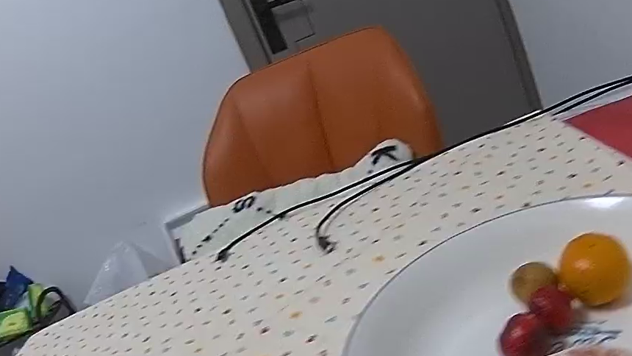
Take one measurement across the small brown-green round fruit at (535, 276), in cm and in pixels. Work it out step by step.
Physical span ≈ 2.4 cm
Edges: (512, 291), (550, 268)
Span in pixels = sqrt((550 - 512)^2 + (291 - 268)^2) = 44 px
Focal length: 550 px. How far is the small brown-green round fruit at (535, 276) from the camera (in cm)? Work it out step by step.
Depth = focal length * physical span / span in pixels = 550 * 2.4 / 44 = 30.0 cm
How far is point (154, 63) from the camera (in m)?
1.641
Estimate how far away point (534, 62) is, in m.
1.703
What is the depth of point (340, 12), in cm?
164.4
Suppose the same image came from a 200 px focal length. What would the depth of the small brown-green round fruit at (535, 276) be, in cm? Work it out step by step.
Depth = focal length * physical span / span in pixels = 200 * 2.4 / 44 = 10.9 cm
